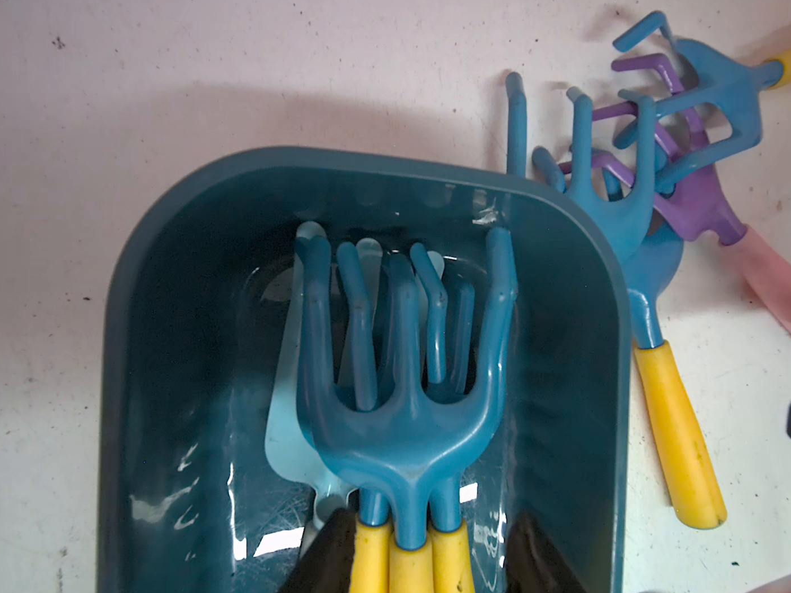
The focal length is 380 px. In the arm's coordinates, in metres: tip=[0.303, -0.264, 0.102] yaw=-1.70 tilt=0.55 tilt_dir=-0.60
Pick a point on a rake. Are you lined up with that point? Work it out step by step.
Rake: pixel (401, 437)
Where the gripper would land: (393, 463)
Offset right in the image: about 0.003 m
Offset up in the image: about 0.009 m
Image right, in the arm's axes = (cos(yaw), sin(yaw)) = (cos(-1.70), sin(-1.70)) = (-0.129, -0.992)
Image up, in the arm's axes = (-sin(yaw), cos(yaw)) = (0.992, -0.129)
Move = offset right * image right + offset up * image up = 0.003 * (-0.129, -0.992) + 0.009 * (0.992, -0.129) = (0.009, -0.004) m
Goal = tip + move = (0.303, -0.264) + (0.009, -0.004) = (0.312, -0.268) m
Distance to move = sqrt(0.009^2 + (-0.004)^2) = 0.010 m
Lined up (within 0.02 m)? 0.010 < 0.02, so yes
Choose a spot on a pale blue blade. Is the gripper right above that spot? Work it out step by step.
Pale blue blade: pixel (290, 448)
Where the gripper would land: (393, 463)
Offset right in the image: about -0.039 m
Offset up in the image: about -0.002 m
Image right, in the arm's axes = (cos(yaw), sin(yaw)) = (cos(-1.70), sin(-1.70)) = (-0.129, -0.992)
Image up, in the arm's axes = (-sin(yaw), cos(yaw)) = (0.992, -0.129)
Move = offset right * image right + offset up * image up = -0.039 * (-0.129, -0.992) + (-0.002) * (0.992, -0.129) = (0.003, 0.039) m
Goal = tip + move = (0.303, -0.264) + (0.003, 0.039) = (0.306, -0.225) m
Distance to move = sqrt(0.003^2 + 0.039^2) = 0.039 m
Lined up (within 0.02 m)? 0.039 >= 0.02, so no
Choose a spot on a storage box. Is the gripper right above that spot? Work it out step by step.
Storage box: pixel (160, 395)
Where the gripper would land: (393, 463)
Offset right in the image: about -0.073 m
Offset up in the image: about 0.029 m
Image right, in the arm's axes = (cos(yaw), sin(yaw)) = (cos(-1.70), sin(-1.70)) = (-0.129, -0.992)
Image up, in the arm's axes = (-sin(yaw), cos(yaw)) = (0.992, -0.129)
Move = offset right * image right + offset up * image up = -0.073 * (-0.129, -0.992) + 0.029 * (0.992, -0.129) = (0.038, 0.069) m
Goal = tip + move = (0.303, -0.264) + (0.038, 0.069) = (0.341, -0.195) m
Distance to move = sqrt(0.038^2 + 0.069^2) = 0.079 m
Lined up (within 0.02 m)? 0.079 >= 0.02, so no
